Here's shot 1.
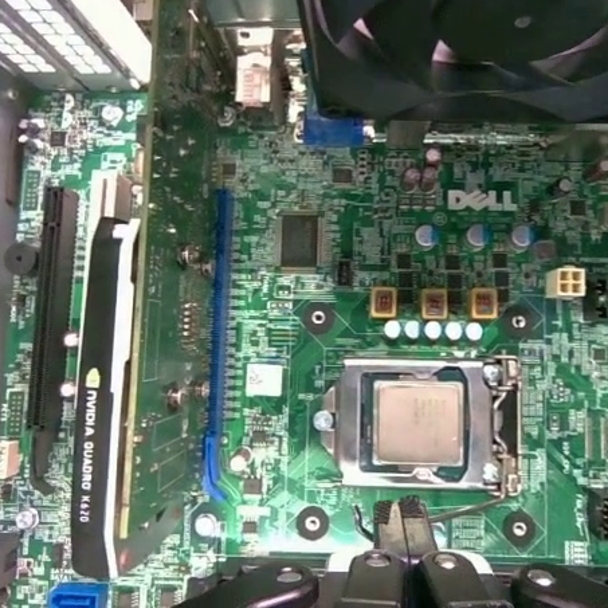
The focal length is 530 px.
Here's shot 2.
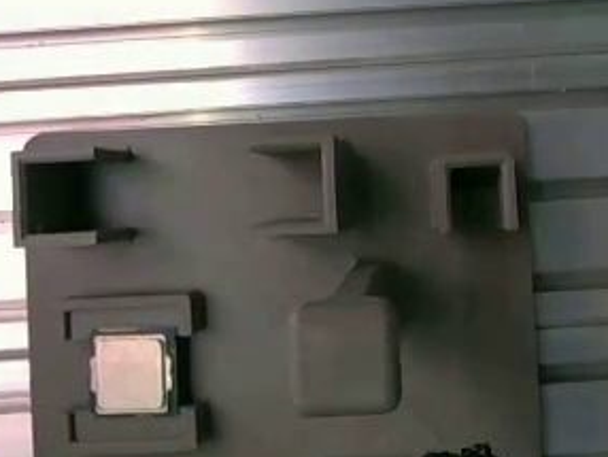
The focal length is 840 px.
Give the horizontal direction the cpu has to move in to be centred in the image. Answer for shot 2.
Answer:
Right.
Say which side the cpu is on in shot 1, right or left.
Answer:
Right.
